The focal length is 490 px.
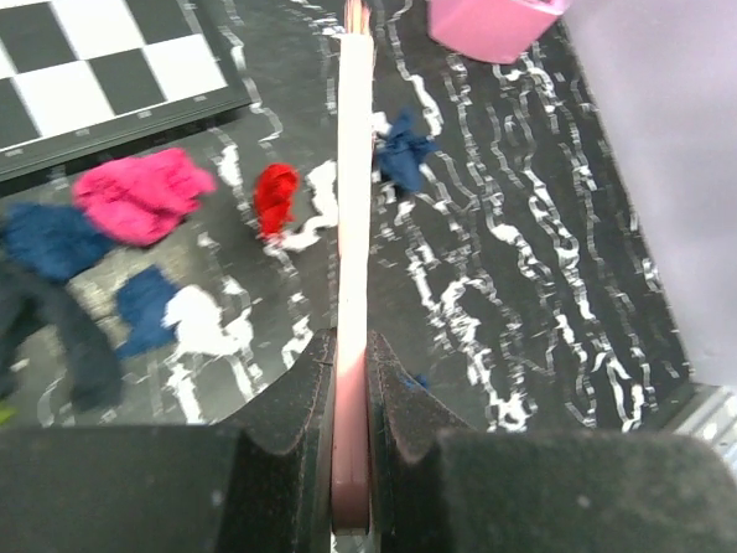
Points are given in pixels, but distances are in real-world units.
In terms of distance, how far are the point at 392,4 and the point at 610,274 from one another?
325mm

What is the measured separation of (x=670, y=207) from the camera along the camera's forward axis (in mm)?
506

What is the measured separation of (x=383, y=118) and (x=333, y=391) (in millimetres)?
311

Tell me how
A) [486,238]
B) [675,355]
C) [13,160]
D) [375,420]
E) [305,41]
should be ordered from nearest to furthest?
[375,420]
[13,160]
[305,41]
[486,238]
[675,355]

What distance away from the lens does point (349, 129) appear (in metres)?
0.142

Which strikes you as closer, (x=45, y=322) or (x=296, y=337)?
(x=45, y=322)

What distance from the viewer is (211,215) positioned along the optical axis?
31.6cm

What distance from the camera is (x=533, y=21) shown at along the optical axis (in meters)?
0.398

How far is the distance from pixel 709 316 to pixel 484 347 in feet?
0.947

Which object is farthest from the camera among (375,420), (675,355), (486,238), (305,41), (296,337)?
(675,355)

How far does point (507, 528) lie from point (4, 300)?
0.923ft

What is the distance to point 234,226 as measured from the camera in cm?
32.2

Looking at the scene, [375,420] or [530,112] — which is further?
[530,112]

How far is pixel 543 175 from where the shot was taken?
1.504 ft

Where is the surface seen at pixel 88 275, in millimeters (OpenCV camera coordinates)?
(-164, 0, 279)

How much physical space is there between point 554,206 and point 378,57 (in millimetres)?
212

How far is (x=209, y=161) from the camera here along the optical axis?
319 millimetres

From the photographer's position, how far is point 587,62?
1.656ft

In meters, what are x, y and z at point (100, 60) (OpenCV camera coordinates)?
(-0.155, -0.125, 0.276)

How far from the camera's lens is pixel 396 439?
0.068 meters

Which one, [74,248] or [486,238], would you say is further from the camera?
[486,238]

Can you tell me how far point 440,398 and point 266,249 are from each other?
0.177m

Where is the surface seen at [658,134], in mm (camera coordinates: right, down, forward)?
(291, -142, 490)
